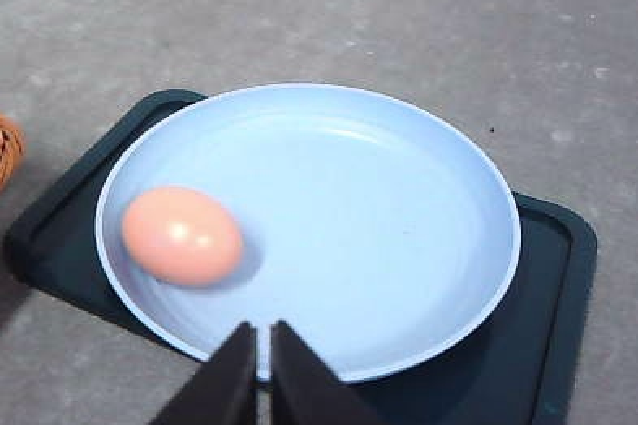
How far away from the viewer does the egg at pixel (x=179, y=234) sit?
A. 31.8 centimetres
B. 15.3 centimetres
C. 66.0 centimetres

A. 31.8 centimetres

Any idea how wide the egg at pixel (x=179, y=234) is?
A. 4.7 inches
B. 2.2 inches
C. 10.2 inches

B. 2.2 inches

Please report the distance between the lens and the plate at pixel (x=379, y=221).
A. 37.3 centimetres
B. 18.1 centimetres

A. 37.3 centimetres

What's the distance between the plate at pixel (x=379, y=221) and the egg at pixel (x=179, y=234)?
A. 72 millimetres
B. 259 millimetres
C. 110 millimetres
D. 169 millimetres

C. 110 millimetres

